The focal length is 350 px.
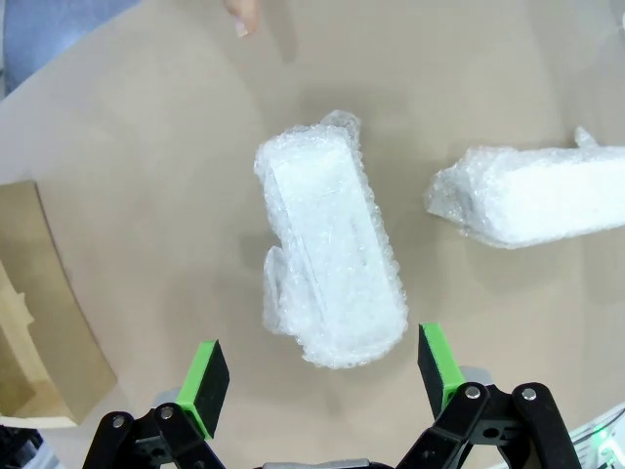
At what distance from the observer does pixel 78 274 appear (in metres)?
0.309

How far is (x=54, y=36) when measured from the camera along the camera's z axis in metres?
1.099

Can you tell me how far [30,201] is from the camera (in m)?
0.278

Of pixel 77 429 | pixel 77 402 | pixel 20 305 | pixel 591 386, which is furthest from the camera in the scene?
pixel 77 429

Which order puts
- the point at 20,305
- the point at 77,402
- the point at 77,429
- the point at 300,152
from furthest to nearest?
the point at 77,429 > the point at 77,402 > the point at 20,305 > the point at 300,152

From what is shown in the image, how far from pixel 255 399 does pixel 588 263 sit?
359 mm

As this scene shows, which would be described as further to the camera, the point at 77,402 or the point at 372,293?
the point at 77,402

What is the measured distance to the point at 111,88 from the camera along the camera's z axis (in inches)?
10.58

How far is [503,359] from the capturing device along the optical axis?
0.303 metres

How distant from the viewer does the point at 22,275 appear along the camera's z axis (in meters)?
0.247

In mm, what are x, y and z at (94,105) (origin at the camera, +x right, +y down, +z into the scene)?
(-209, -127, 272)

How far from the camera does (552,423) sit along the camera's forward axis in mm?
72

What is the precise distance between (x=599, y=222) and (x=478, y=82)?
147 millimetres

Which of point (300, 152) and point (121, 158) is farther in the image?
point (121, 158)

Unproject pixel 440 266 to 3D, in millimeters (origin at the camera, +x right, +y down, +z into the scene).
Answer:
(105, 22, 287)

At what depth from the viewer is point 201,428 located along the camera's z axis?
0.336 feet

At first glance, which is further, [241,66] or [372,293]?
[241,66]

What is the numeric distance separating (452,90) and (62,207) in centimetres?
37.9

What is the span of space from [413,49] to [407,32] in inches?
0.61

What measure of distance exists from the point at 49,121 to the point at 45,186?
6.7 cm

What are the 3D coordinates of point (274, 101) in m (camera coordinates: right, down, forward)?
(-0.033, -0.110, 0.267)

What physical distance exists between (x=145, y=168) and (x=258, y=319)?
0.167 meters

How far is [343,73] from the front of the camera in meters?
0.259
